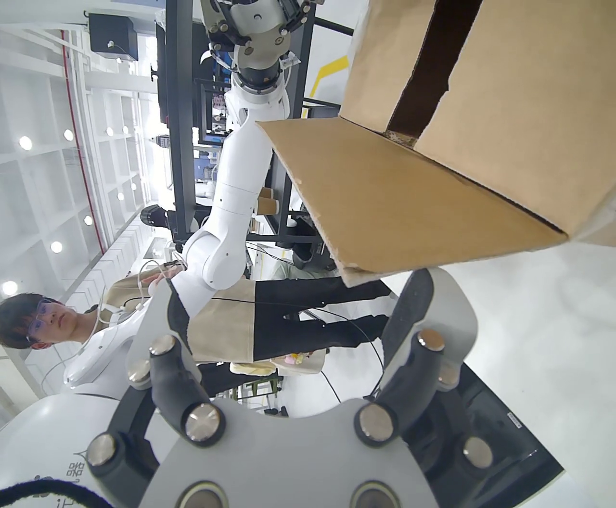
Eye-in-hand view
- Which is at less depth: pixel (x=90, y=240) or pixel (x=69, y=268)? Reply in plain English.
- Should be pixel (x=69, y=268).
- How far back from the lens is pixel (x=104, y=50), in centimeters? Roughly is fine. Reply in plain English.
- Its depth is about 240 cm.
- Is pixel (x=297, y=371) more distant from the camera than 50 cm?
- Yes.
